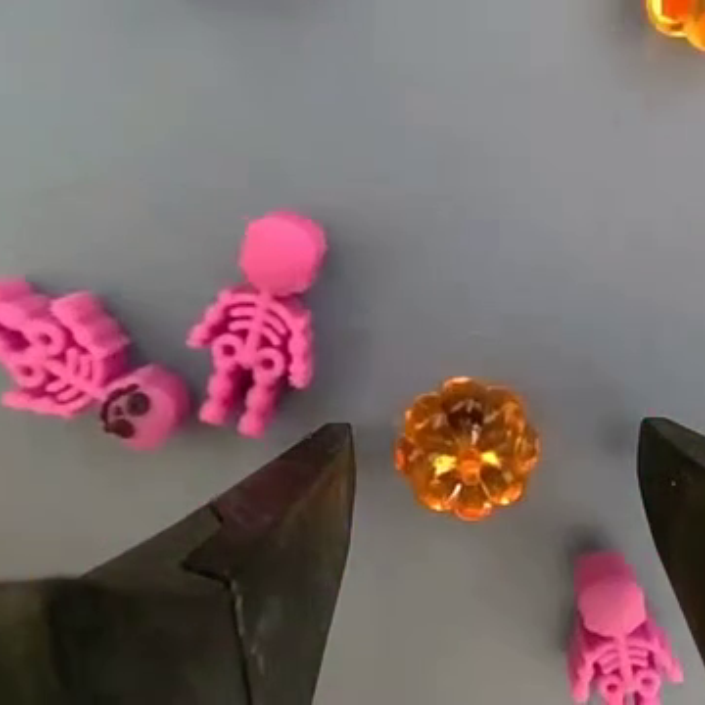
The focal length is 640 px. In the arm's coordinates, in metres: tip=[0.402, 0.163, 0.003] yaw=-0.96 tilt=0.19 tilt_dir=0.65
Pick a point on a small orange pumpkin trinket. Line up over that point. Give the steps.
Small orange pumpkin trinket: pixel (469, 449)
Where the gripper would land: (496, 459)
Offset right in the picture ~ -0.004 m
Offset up in the picture ~ 0.004 m
Picture right, in the arm's axes = (cos(yaw), sin(yaw)) = (cos(-0.96), sin(-0.96)) = (0.574, -0.819)
Picture up, in the arm's axes = (-sin(yaw), cos(yaw)) = (0.819, 0.574)
Move = offset right * picture right + offset up * picture up = -0.004 * (0.574, -0.819) + 0.004 * (0.819, 0.574) = (0.001, 0.006) m
Target = tip + move = (0.402, 0.163) + (0.001, 0.006) = (0.403, 0.169) m
Length of the move = sqrt(0.001**2 + 0.006**2) = 0.006 m
Lined up to begin with (within 0.02 m)? 0.006 < 0.02, so yes
